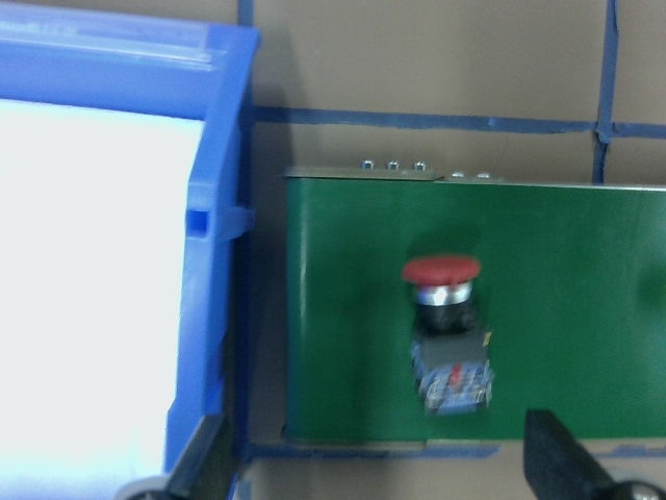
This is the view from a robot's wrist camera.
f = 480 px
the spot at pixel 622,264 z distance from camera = 273mm
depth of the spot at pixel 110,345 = 295mm
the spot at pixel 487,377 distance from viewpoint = 256mm
